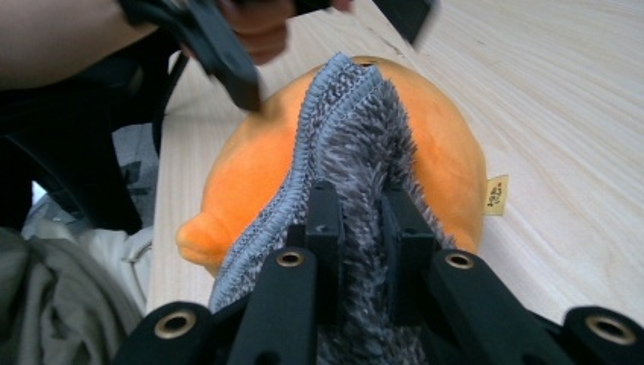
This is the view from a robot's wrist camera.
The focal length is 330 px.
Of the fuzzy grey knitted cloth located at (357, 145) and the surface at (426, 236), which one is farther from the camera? fuzzy grey knitted cloth located at (357, 145)
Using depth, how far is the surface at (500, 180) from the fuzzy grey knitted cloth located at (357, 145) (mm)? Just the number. 161
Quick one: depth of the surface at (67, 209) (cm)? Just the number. 124.1
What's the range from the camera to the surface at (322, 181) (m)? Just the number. 0.096
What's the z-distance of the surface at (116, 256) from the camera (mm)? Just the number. 328
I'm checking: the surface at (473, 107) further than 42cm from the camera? no
